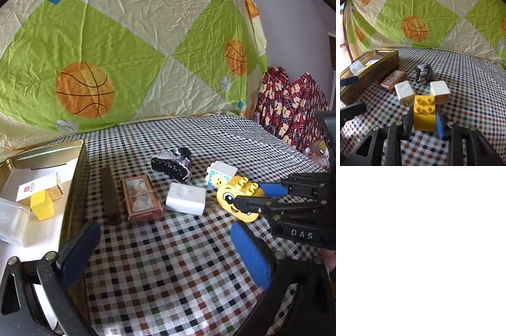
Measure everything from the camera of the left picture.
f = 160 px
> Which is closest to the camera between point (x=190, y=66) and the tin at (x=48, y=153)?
I'd say the tin at (x=48, y=153).
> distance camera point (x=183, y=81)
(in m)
Roughly 0.444m.
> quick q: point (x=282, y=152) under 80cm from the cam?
Yes
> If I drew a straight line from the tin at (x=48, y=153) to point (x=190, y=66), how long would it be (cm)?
Straight line: 45.7cm.
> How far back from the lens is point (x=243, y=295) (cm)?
About 10.1cm.
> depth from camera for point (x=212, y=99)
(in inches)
Somewhere near 20.8in.
